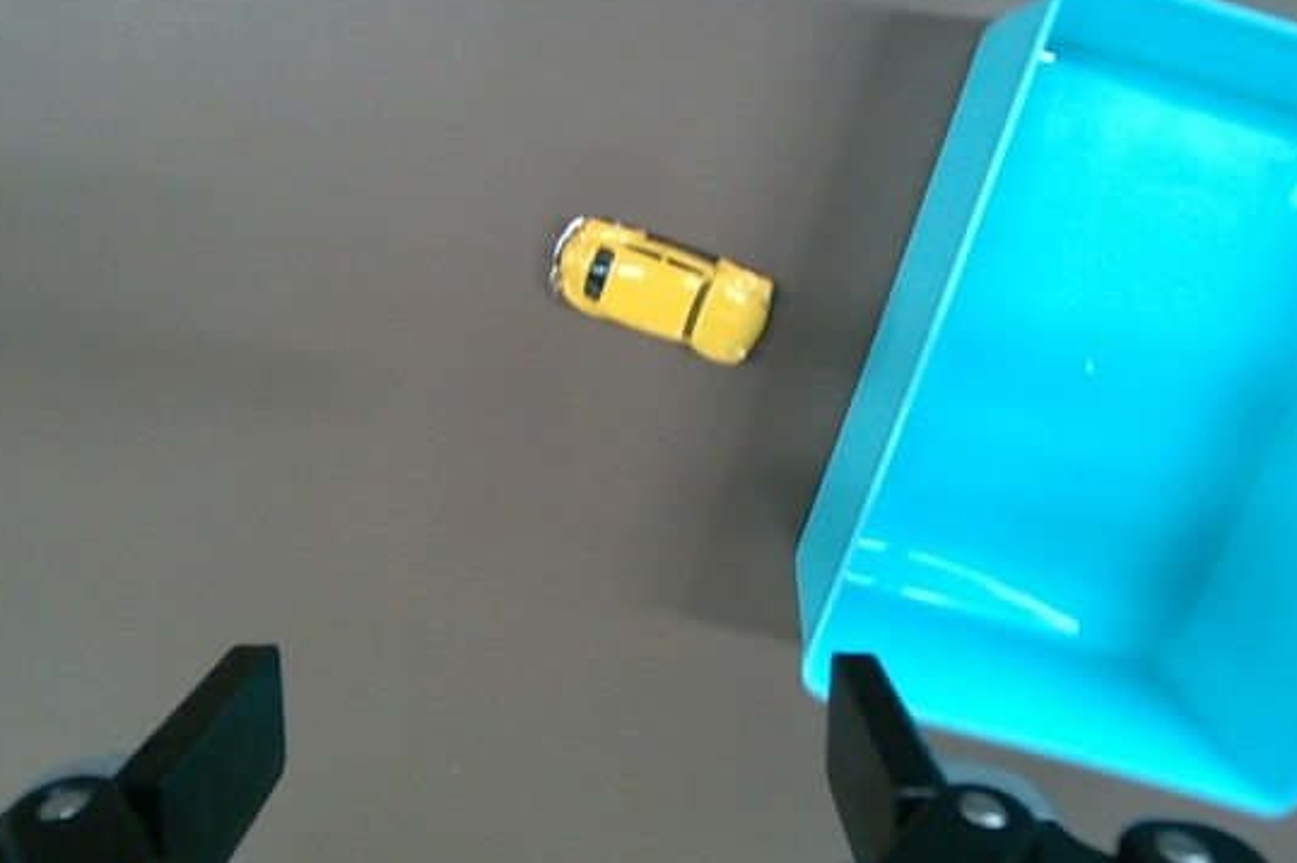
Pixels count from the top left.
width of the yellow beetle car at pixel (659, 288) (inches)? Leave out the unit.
1.8
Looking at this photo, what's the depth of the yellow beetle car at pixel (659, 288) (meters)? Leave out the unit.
0.444
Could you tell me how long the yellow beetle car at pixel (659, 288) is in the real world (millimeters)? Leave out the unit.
109
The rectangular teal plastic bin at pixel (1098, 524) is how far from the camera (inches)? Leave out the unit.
19.6
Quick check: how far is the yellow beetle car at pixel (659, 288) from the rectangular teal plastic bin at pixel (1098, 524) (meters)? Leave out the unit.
0.273
